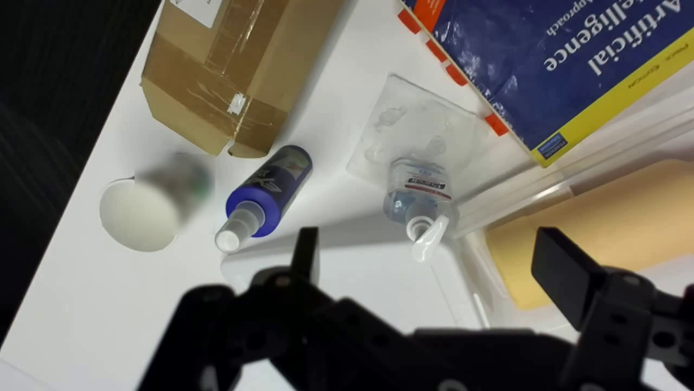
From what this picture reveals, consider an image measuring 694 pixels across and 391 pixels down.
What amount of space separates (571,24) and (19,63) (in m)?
1.589

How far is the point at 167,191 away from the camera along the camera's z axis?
408 mm

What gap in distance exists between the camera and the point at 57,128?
1365 millimetres

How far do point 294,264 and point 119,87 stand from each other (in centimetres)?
140.1

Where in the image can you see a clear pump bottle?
(417, 195)

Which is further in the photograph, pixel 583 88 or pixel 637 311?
pixel 583 88

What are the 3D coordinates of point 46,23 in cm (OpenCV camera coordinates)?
(-92.5, -52.9, 121.5)

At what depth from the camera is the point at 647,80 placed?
0.356 m

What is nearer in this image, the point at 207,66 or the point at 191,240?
the point at 207,66

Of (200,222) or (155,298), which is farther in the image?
(155,298)

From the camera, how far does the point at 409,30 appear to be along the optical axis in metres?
0.403

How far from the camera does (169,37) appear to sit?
0.396m

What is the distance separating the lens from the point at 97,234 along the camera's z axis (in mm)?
568

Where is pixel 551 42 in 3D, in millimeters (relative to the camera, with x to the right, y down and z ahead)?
(180, -138, 355)

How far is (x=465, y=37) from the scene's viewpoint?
1.188 feet

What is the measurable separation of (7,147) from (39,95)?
267mm

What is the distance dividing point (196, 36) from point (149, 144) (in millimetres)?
173

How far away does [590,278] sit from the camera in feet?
0.408
